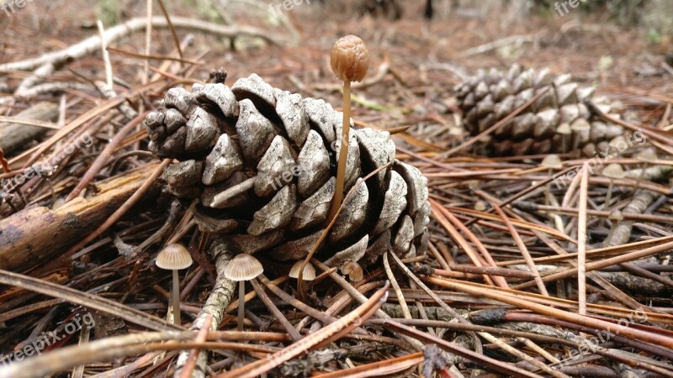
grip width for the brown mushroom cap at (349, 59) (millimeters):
12
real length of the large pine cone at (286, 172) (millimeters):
104
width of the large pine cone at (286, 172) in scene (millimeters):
56
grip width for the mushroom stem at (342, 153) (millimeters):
3
